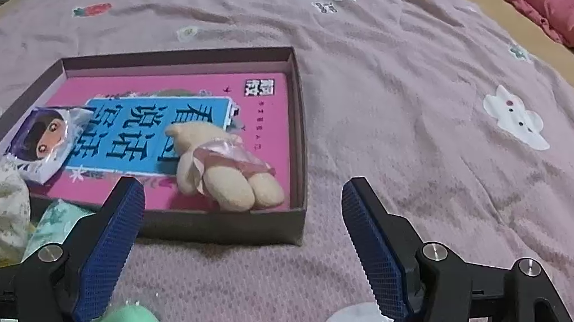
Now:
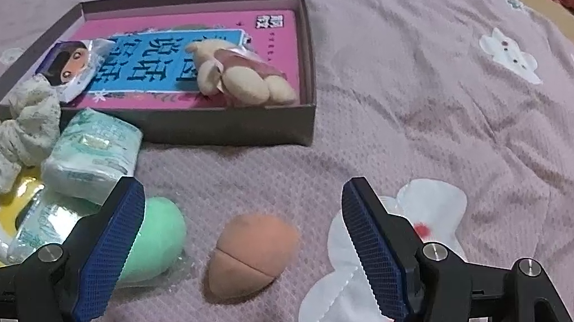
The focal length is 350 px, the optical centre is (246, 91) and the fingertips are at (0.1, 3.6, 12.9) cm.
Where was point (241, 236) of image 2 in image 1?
out of view
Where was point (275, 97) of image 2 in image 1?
[261, 201]
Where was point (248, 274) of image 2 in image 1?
out of view
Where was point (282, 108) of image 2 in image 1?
[269, 212]
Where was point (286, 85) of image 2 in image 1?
[274, 184]
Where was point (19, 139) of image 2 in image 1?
out of view
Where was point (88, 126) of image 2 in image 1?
[60, 228]
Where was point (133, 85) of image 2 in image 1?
[112, 164]
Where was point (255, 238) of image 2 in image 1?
out of view
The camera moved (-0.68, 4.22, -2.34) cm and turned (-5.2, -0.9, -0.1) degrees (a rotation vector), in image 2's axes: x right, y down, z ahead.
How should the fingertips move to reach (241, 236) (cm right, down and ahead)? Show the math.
Same point in image 1: out of view, so can't triangulate
Estimated depth ≈ 16.4 cm
Right of the camera ≈ -0.3 cm
Down from the camera ≈ 7.3 cm
Offset = (right, down, depth) - fingertips = (-0.3, 7.3, 16.4) - (0.1, 3.6, 12.9) = (-0.4, 3.7, 3.5) cm
Between the fingers? no
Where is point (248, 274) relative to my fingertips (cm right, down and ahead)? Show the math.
Same point in image 1: out of view, so can't triangulate
Estimated depth ≈ 15.6 cm
Right of the camera ≈ 0.1 cm
Down from the camera ≈ 9.1 cm
Offset = (right, down, depth) - fingertips = (0.1, 9.1, 15.6) - (0.1, 3.6, 12.9) = (0.0, 5.5, 2.7) cm
Between the fingers? no
